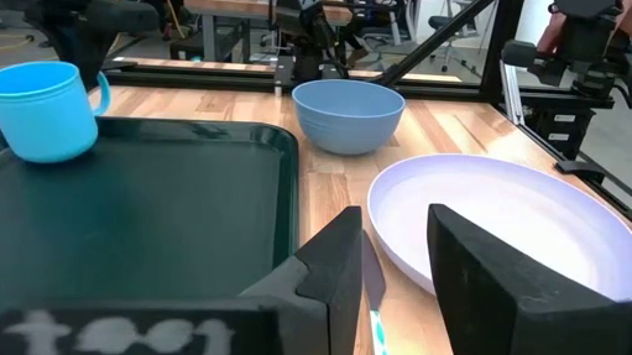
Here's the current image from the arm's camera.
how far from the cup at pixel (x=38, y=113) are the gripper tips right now Around 444 millimeters.
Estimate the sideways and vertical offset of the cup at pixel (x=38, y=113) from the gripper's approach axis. Left: 335 millimeters, then down: 42 millimeters.
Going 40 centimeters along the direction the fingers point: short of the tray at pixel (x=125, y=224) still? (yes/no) No.
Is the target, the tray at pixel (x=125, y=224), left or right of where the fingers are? Left.
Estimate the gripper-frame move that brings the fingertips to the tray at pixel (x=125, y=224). Left: 228 millimeters, then down: 129 millimeters, then forward: 221 millimeters.
